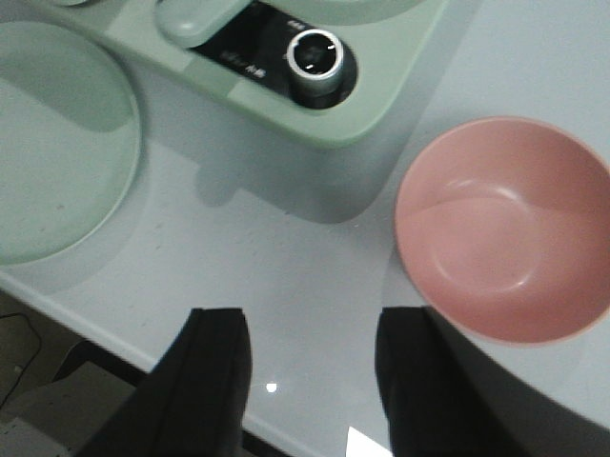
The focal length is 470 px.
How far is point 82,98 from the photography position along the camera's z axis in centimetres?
35.4

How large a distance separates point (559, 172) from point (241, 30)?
0.216 meters

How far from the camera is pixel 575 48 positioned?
0.353 m

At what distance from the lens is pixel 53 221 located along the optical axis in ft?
1.110

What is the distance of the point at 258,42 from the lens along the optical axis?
296 millimetres

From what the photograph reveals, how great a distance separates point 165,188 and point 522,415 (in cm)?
31.0

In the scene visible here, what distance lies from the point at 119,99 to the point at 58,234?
0.108 meters

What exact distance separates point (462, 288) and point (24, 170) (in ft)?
1.059

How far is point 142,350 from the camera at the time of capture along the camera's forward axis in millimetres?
326

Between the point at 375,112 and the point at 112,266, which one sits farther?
the point at 112,266

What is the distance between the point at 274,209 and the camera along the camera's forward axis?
1.118 feet

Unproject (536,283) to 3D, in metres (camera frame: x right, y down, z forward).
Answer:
(0.148, 0.042, 0.300)

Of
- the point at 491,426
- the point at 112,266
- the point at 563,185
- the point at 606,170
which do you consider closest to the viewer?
the point at 491,426

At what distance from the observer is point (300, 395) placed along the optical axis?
1.040ft

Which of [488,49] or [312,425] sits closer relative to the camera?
[312,425]

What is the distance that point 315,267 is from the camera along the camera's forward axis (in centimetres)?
33.3

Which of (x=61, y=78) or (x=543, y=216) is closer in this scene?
(x=543, y=216)

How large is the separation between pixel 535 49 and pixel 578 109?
55 millimetres

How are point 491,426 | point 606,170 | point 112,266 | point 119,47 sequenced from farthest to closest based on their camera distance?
point 112,266
point 119,47
point 606,170
point 491,426

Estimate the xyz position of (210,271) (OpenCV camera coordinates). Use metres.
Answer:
(-0.065, 0.039, 0.334)

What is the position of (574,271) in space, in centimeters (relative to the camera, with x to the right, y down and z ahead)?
(16.3, 3.3, 28.3)

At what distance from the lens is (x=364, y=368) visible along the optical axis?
0.319 m

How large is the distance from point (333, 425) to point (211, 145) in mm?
215
